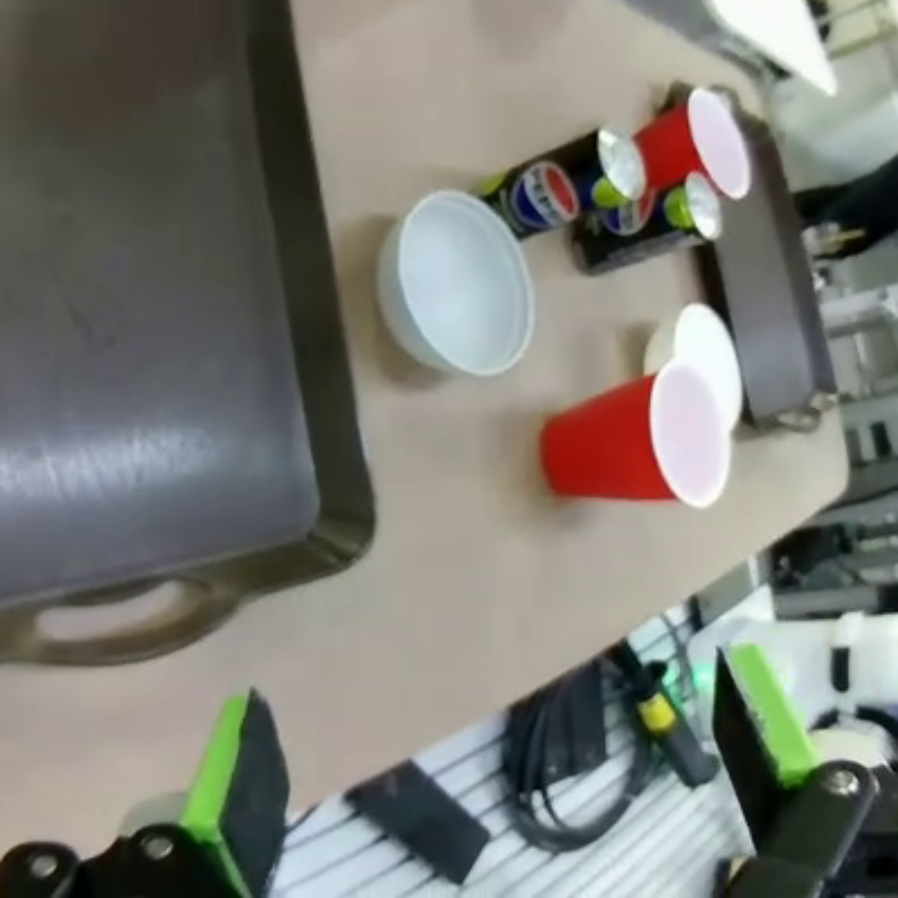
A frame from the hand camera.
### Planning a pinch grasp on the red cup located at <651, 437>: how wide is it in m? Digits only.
0.080

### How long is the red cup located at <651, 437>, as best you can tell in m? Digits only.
0.131

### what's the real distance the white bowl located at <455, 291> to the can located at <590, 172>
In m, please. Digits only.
0.131

